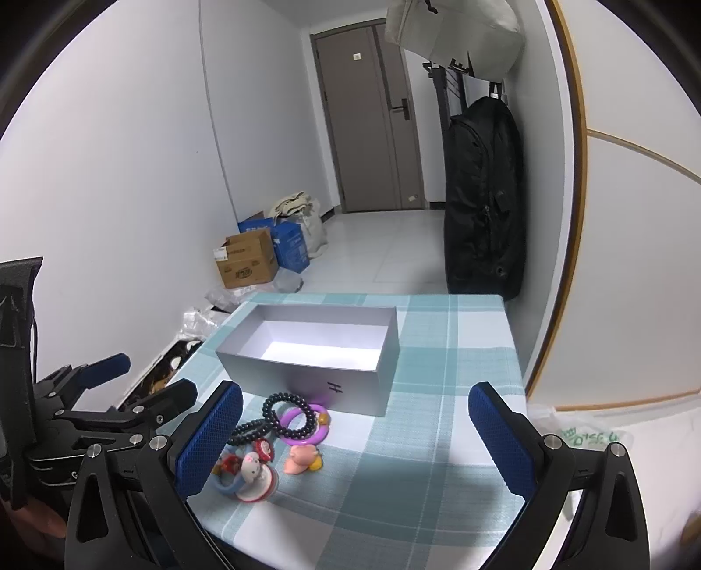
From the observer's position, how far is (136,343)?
2.702ft

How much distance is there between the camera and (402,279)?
1.327 meters

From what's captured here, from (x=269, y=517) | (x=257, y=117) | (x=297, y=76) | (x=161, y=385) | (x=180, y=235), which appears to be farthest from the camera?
(x=297, y=76)

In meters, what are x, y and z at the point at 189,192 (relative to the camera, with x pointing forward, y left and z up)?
(1.023, 0.797, 0.532)

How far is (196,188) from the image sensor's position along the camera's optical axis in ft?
3.485

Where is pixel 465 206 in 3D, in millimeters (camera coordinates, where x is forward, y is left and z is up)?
(443, -199, 178)

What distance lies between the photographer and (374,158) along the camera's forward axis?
89.08 inches

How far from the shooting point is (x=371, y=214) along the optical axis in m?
2.442

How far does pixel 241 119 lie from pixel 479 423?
1.808 m

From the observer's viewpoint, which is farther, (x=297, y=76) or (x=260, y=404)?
(x=297, y=76)

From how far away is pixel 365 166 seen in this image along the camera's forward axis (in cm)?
233.3

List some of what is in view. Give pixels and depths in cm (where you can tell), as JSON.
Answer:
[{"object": "open silver box", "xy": [307, 377], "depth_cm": 23.4}, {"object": "purple ring", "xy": [315, 438]}, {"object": "blue ring", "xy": [217, 483]}]

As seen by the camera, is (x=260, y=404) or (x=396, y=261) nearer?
(x=260, y=404)

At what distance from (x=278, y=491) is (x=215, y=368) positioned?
0.208 m

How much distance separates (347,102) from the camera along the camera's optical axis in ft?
6.552

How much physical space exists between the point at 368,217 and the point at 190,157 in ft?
5.435

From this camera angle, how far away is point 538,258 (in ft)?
1.273

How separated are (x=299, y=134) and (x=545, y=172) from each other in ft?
6.994
